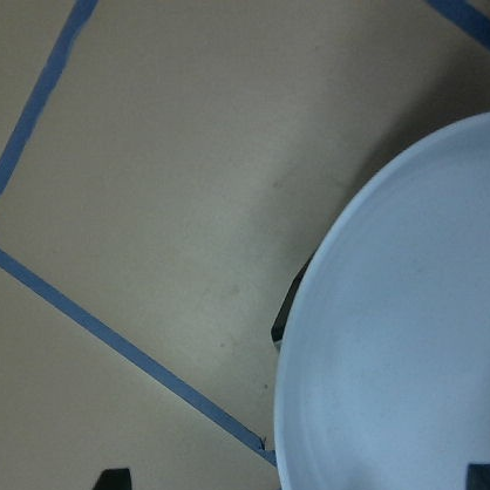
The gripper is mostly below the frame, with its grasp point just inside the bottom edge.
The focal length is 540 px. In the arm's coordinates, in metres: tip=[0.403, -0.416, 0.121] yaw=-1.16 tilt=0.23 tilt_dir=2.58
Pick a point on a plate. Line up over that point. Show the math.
Plate: at (454, 339)
Where the gripper would land: (315, 377)
Error right in the image ≈ 0.060 m
Error up in the image ≈ 0.008 m
Image right, in the arm's axes = (cos(yaw), sin(yaw)) = (cos(-1.16), sin(-1.16)) = (0.399, -0.917)
Image up, in the arm's axes = (-sin(yaw), cos(yaw)) = (0.917, 0.399)
Move = error right × image right + error up × image up = 0.060 × (0.399, -0.917) + 0.008 × (0.917, 0.399) = (0.031, -0.052) m
New position = tip + move = (0.403, -0.416) + (0.031, -0.052) = (0.434, -0.468) m
Length of the move = √(0.031² + (-0.052)²) = 0.061 m
Lined up before moving (within 0.02 m)? 0.061 ≥ 0.02, so no
